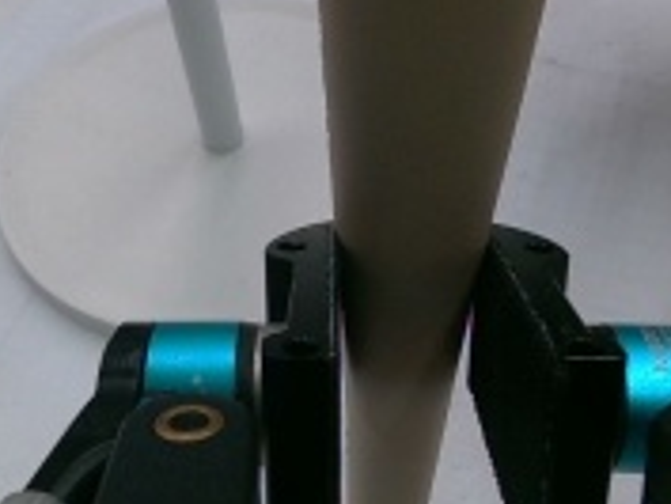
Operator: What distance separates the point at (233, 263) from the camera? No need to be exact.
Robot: The point at (233, 263) sits about 13 in away.
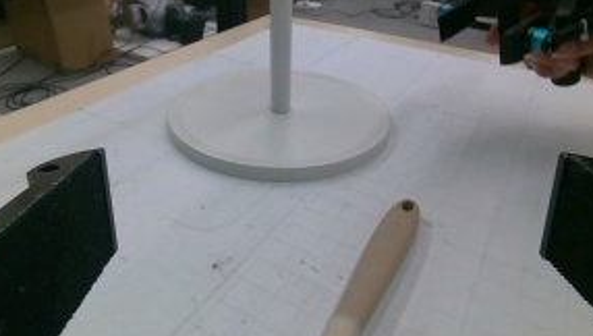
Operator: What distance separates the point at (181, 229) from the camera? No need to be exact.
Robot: The point at (181, 229) sits about 12 in away.
